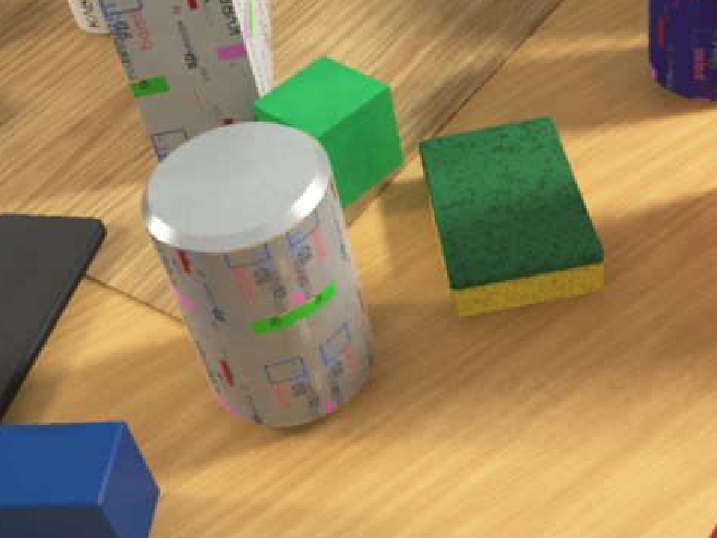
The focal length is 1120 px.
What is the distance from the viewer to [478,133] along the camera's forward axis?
1.820 feet

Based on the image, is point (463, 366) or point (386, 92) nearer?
point (463, 366)

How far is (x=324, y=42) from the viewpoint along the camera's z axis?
679mm

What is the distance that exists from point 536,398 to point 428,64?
250mm

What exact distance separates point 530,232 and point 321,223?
0.405ft

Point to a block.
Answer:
(339, 122)

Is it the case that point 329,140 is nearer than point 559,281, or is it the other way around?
point 559,281

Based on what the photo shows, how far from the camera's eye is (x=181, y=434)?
1.583 feet

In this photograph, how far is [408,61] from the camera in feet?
2.13

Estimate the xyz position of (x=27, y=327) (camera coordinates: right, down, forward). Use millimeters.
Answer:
(-158, 28, 532)

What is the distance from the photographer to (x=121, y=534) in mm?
420

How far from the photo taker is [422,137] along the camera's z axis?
59.6 centimetres

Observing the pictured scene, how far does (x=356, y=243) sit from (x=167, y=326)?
9.9cm

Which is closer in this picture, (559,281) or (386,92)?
(559,281)

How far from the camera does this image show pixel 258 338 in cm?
43.0

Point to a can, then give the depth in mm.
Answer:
(262, 270), 406 mm

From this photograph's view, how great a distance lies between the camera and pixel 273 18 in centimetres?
70.9

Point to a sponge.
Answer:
(509, 217)

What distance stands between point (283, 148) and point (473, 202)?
0.12 metres

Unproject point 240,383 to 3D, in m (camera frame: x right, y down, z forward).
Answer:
(-0.048, 0.046, 0.453)
